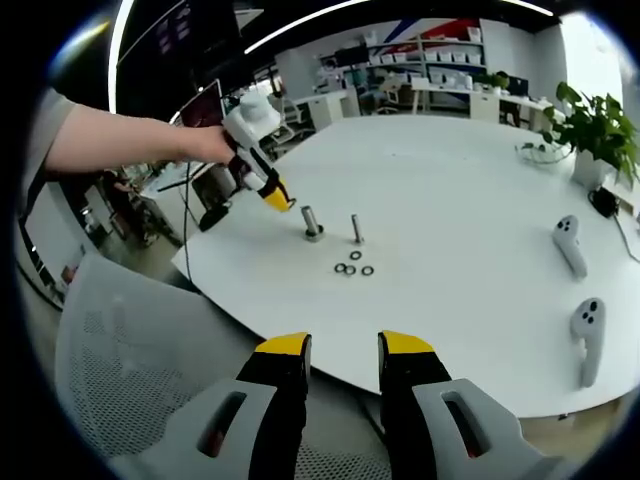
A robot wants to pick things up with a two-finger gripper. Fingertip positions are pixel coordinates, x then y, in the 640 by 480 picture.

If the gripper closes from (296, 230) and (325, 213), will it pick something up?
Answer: Yes

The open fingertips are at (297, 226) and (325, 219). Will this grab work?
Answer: Yes

